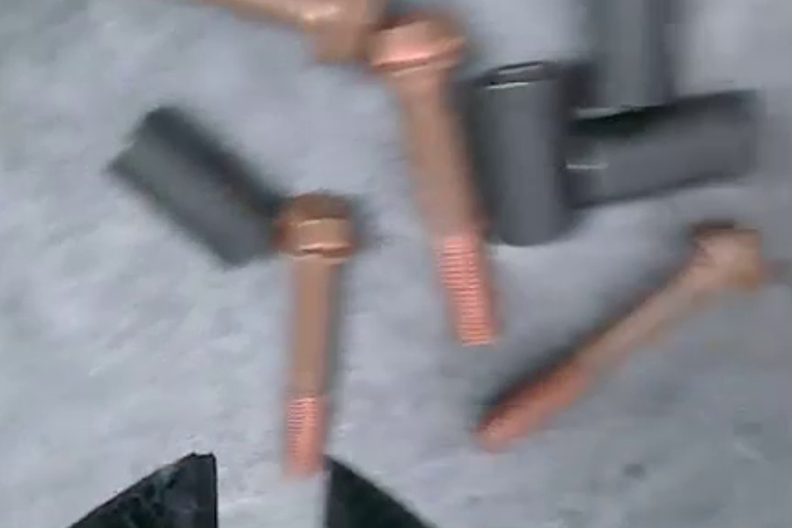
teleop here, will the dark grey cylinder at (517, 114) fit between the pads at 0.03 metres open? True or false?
True

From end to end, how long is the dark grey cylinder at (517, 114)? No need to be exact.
0.04 metres

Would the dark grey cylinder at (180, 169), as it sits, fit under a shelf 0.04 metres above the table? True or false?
True

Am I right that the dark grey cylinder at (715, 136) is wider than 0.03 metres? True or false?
False

